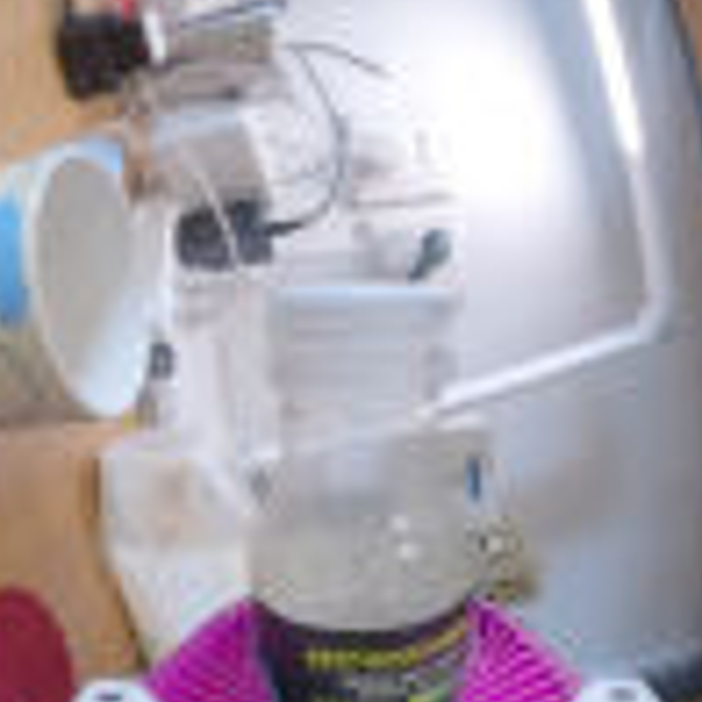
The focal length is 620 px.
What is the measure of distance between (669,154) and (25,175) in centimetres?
57.0

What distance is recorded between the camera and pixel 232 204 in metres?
0.444

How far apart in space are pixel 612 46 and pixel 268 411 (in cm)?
42.6

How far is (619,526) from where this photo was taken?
56.1cm

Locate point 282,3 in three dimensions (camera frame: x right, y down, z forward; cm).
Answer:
(-4.9, -25.0, 40.0)

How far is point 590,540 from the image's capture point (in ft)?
1.844

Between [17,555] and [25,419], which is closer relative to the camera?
[25,419]

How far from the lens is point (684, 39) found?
40.7 centimetres

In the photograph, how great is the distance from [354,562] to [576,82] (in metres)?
0.557

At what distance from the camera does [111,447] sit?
337 millimetres

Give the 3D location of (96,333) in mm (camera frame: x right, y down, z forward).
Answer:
(-92, -6, 213)

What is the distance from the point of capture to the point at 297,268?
541 millimetres

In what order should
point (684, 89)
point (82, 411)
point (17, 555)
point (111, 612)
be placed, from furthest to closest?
point (684, 89) > point (111, 612) > point (17, 555) > point (82, 411)

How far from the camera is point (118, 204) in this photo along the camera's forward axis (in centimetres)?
20.2

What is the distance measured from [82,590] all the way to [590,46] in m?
0.608

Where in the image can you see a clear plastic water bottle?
[361, 547]

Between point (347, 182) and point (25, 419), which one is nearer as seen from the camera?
point (25, 419)

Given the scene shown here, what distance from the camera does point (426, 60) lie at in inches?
20.79
